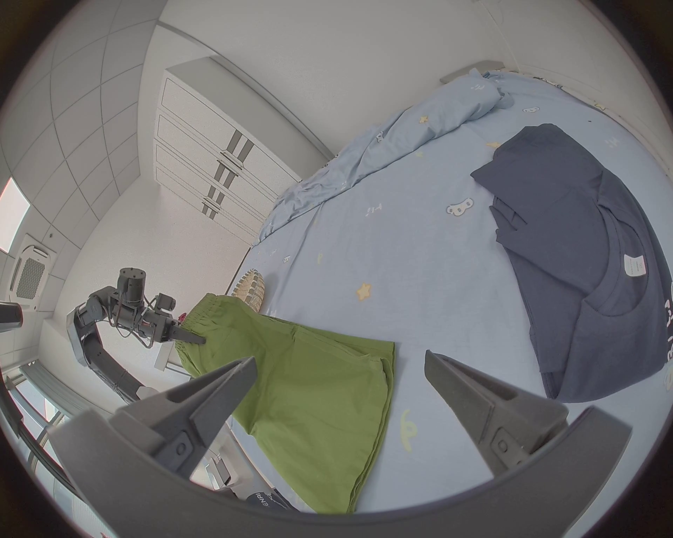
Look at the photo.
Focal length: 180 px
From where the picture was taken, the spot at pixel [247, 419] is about 0.29 meters away.
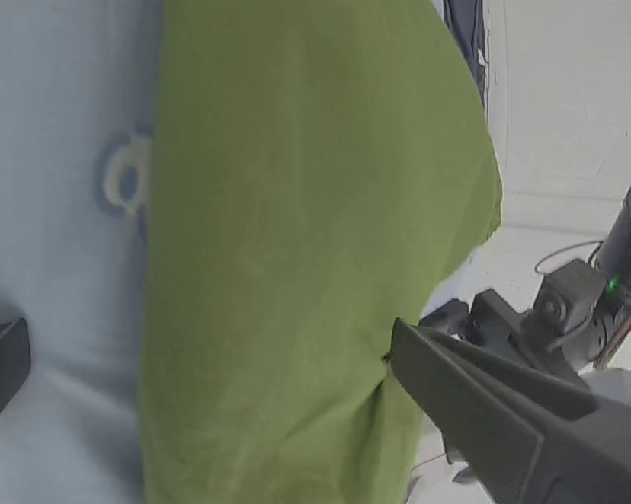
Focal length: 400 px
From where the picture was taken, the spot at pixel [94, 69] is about 0.07 meters away.
